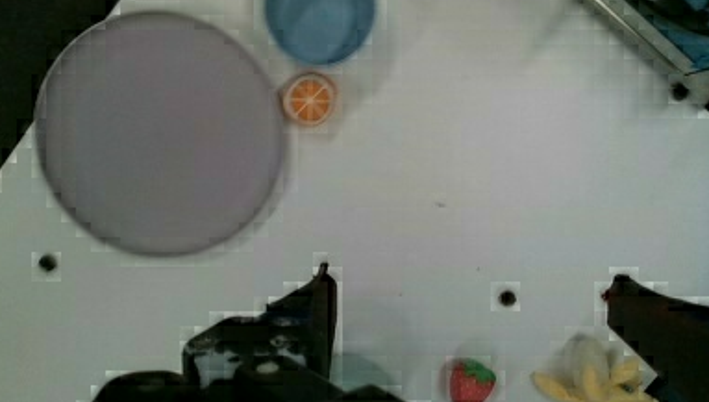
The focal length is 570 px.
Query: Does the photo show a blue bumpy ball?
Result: No.
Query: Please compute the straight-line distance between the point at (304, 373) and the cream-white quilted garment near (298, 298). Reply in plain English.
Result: I'd need a view that shows the cream-white quilted garment, and this one doesn't.
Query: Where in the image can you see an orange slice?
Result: (310, 100)
